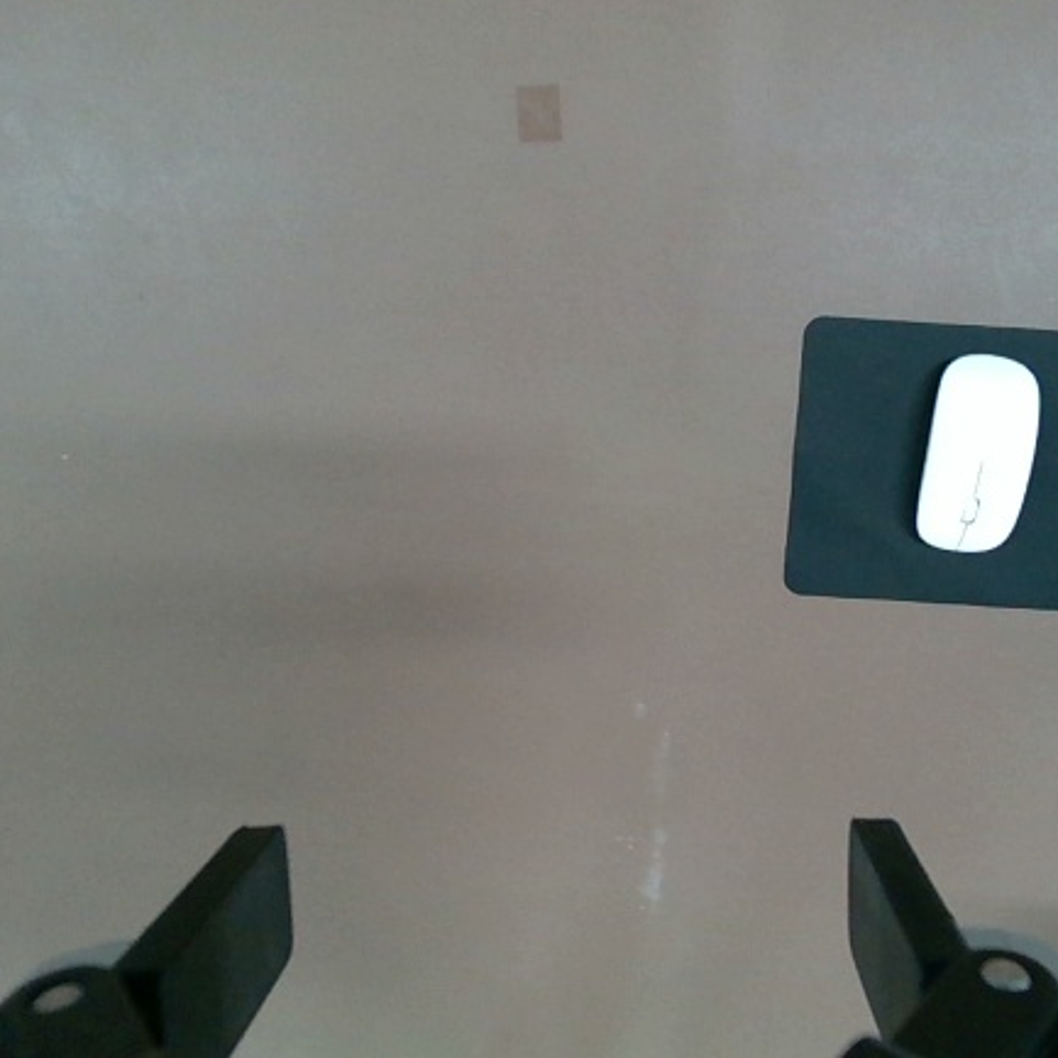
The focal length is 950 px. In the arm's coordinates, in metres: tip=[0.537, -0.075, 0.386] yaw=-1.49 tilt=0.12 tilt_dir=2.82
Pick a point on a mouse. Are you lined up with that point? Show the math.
Mouse: at (985, 399)
Spot straight below the gripper: (647, 454)
Offset right in the image ~ 0.186 m
Offset up in the image ~ 0.031 m
Image right, in the arm's axes = (cos(yaw), sin(yaw)) = (cos(-1.49), sin(-1.49)) = (0.081, -0.997)
Image up, in the arm's axes = (-sin(yaw), cos(yaw)) = (0.997, 0.081)
Move = offset right * image right + offset up * image up = 0.186 * (0.081, -0.997) + 0.031 * (0.997, 0.081) = (0.046, -0.183) m
Target = tip + move = (0.537, -0.075) + (0.046, -0.183) = (0.583, -0.258) m
Distance to move = sqrt(0.046**2 + (-0.183)**2) = 0.189 m
Lined up (within 0.02 m)? 0.189 >= 0.02, so no
